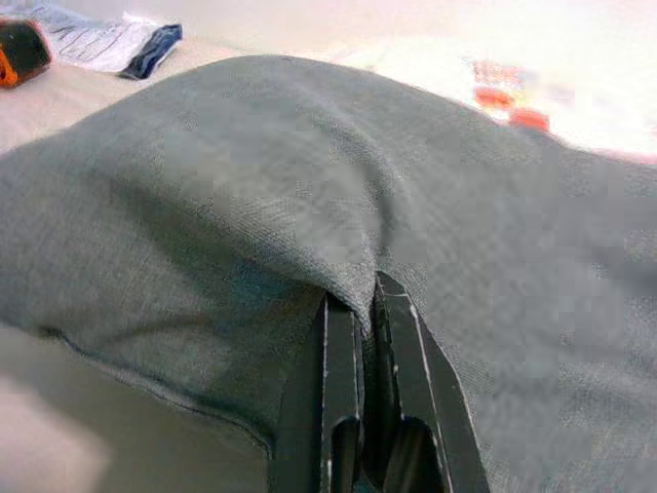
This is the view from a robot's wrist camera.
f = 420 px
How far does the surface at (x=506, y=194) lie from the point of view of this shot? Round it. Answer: 0.16 m.
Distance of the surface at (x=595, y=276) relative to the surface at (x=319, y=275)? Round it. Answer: It's about 0.11 m.
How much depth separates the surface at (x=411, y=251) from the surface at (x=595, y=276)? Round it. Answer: Roughly 0.02 m.
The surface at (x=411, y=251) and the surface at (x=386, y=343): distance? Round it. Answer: That's roughly 0.05 m.
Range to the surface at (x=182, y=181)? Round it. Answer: Looks like 0.11 m.
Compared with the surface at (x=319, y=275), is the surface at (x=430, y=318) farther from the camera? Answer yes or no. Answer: yes
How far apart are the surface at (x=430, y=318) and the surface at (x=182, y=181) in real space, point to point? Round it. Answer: Roughly 0.08 m.
